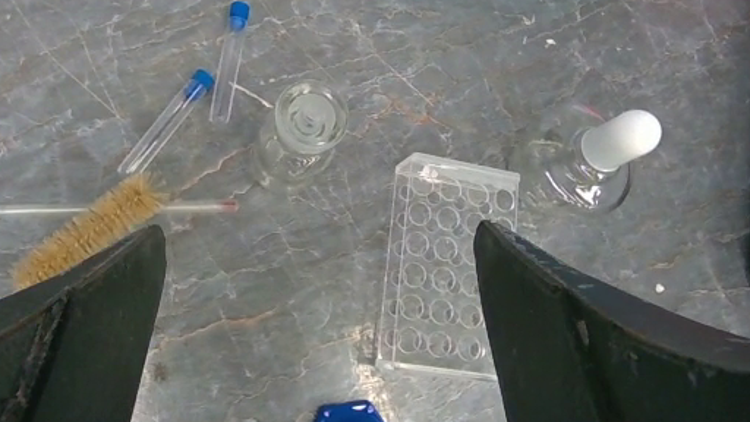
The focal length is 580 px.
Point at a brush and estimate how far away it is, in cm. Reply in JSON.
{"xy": [134, 201], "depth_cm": 32.7}
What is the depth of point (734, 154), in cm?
47.0
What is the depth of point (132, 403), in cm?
12.5
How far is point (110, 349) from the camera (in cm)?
11.3
